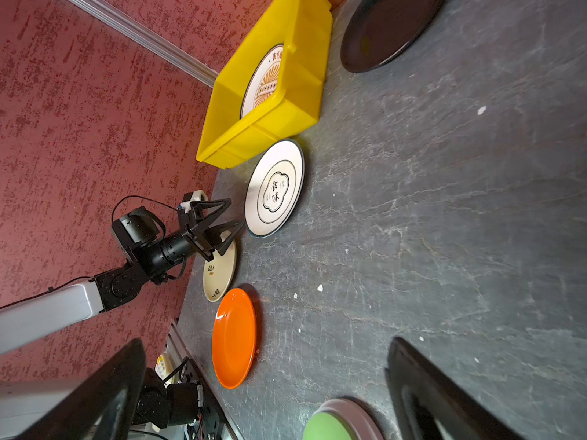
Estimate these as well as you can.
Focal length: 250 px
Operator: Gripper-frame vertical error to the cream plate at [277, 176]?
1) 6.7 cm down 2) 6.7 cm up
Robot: 1
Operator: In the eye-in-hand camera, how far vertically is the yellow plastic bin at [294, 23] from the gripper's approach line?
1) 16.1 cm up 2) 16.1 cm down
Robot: 1
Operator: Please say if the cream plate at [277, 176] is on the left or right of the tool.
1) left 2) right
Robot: 2
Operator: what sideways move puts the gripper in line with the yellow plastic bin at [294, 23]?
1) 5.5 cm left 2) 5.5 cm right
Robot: 2
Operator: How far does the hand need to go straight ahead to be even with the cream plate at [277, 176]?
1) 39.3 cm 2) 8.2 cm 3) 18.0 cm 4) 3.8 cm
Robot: 1
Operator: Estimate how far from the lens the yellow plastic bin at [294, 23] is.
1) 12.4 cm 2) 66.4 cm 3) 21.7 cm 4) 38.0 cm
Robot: 4
